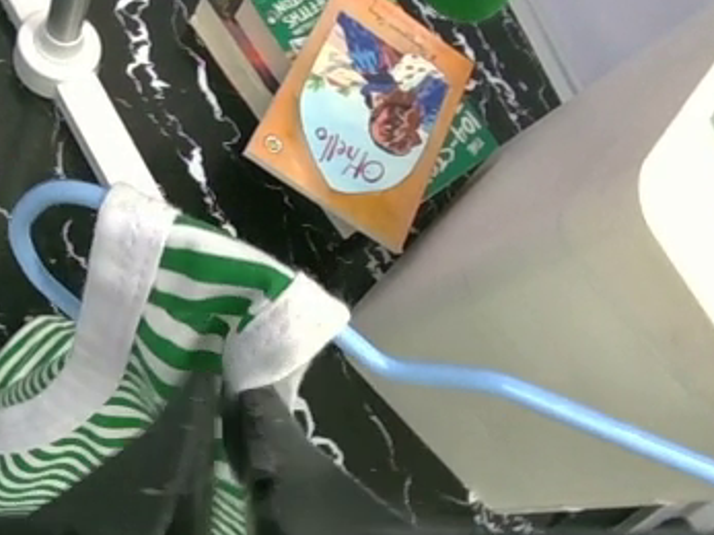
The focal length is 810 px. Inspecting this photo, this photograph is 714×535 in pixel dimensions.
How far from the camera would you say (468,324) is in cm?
48.7

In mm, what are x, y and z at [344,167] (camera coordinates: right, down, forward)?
(-10, -70, 573)

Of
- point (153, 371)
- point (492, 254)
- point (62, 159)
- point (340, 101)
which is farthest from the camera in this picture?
point (340, 101)

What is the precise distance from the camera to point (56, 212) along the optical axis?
51.9cm

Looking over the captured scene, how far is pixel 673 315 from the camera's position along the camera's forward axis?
0.393 meters

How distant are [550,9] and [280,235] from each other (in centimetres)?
42.3

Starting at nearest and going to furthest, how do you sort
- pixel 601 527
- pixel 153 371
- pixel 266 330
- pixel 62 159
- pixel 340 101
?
pixel 266 330, pixel 153 371, pixel 62 159, pixel 340 101, pixel 601 527

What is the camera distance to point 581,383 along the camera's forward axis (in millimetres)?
463

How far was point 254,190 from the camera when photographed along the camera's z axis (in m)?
0.601

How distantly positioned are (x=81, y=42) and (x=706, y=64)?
0.374m

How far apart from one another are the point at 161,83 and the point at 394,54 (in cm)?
18.1

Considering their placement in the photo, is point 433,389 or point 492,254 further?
point 433,389

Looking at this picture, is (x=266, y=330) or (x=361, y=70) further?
(x=361, y=70)

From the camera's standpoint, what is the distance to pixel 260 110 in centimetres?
61.6

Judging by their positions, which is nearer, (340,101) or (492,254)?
(492,254)

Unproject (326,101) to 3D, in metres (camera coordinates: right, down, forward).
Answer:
(-0.024, -0.120, 0.585)

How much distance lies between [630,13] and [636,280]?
0.537 metres

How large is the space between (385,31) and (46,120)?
0.886 ft

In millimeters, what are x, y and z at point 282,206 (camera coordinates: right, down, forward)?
(-57, -46, 610)

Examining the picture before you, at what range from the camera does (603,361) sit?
440mm

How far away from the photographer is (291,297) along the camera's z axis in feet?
0.456

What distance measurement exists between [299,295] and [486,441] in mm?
444

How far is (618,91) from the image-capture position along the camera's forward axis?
54.8cm
